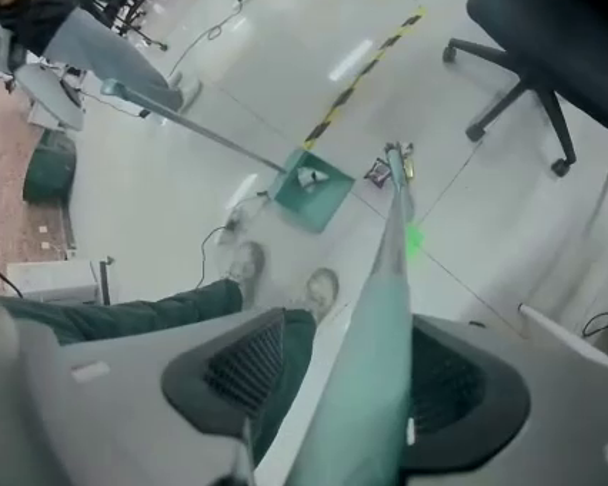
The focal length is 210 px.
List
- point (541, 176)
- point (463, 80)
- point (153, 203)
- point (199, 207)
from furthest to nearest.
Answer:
point (153, 203) → point (199, 207) → point (463, 80) → point (541, 176)

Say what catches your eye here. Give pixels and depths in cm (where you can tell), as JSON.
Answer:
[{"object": "dustpan", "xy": [313, 185], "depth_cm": 79.9}, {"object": "flat green broom handle", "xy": [374, 321]}, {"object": "dark scrap", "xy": [377, 174], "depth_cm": 70.1}]

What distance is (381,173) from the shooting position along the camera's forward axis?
2.284 feet

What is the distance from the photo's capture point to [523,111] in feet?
1.495

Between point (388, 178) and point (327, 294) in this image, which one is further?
point (327, 294)

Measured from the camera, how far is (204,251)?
106.2 cm

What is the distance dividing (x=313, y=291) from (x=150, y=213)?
1142 mm

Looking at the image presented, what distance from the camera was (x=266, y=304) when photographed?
0.937 meters

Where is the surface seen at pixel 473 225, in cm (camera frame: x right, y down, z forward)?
(57.2, -4.2, 59.4)

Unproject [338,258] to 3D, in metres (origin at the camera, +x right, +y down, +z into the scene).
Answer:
(0.128, 0.060, 0.794)

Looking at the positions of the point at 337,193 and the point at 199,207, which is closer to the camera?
the point at 337,193

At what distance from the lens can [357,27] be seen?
2.234 feet

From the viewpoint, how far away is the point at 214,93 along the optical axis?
1.016 m

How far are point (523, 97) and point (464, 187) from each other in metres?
0.486

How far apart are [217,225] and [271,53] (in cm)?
92.0

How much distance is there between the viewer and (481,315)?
60.2 cm

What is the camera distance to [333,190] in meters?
0.778

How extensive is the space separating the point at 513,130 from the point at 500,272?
1.768ft
